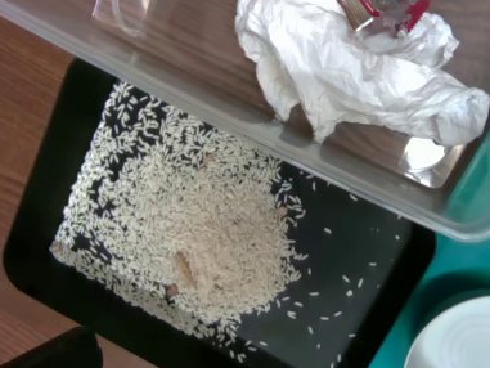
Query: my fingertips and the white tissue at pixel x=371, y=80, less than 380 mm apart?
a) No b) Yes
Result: b
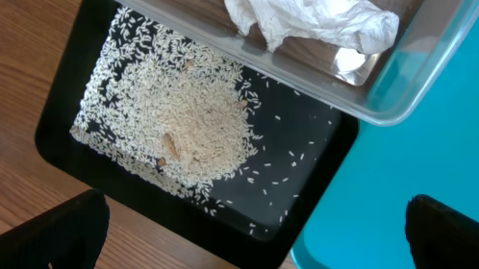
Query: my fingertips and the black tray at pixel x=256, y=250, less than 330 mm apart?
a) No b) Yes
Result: b
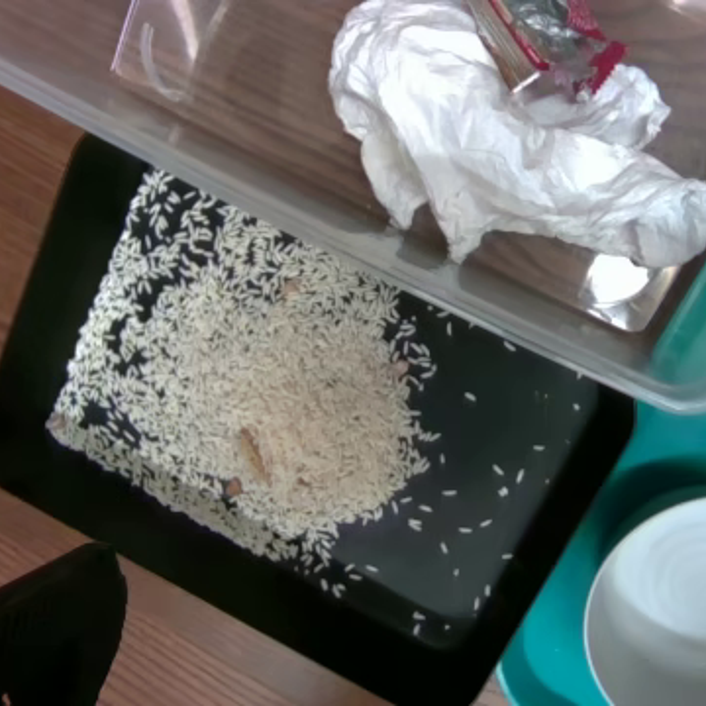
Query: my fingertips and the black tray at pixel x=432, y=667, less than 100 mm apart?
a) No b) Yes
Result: a
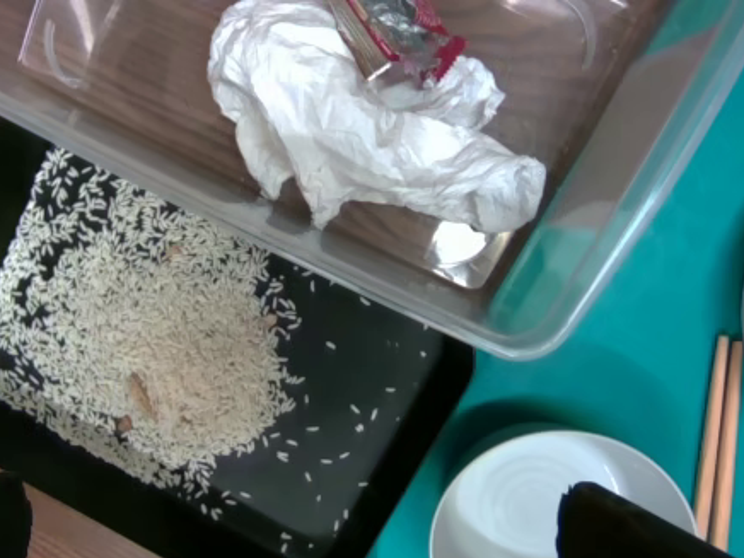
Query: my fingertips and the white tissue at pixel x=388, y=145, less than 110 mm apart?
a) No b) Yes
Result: a
